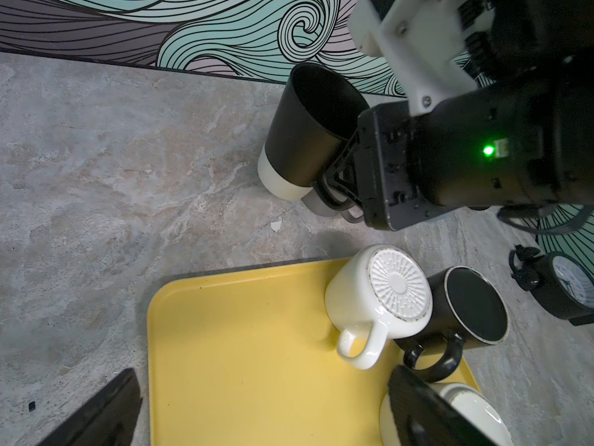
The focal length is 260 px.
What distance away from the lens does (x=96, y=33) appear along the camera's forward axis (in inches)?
15.47

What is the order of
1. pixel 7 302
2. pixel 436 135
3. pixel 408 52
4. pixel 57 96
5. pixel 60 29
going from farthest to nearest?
pixel 60 29 → pixel 57 96 → pixel 7 302 → pixel 408 52 → pixel 436 135

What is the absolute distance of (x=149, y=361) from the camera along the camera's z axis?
22.4 cm

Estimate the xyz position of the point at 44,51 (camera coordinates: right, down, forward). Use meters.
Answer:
(-0.412, -0.261, 0.378)

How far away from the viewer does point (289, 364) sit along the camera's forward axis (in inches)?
11.24

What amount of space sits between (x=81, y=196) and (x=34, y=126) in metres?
0.123

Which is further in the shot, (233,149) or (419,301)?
(233,149)

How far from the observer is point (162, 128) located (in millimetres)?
378

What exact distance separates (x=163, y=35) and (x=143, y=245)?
366mm

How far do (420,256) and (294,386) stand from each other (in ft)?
0.949

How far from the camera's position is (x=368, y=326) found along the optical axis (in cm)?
26.9

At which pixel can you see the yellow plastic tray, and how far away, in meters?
(238, 352), 0.270 meters

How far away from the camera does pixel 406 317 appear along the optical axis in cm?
26.7

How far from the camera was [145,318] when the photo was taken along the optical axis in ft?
0.823

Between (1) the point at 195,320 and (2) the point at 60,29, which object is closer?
(1) the point at 195,320

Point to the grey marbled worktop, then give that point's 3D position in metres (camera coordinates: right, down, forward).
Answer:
(58, 152), at (-0.306, -0.085, 0.298)

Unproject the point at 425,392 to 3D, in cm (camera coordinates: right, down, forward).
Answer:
(3.7, 4.7, 8.2)

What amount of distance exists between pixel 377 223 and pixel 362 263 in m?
0.129

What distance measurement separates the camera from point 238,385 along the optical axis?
255mm
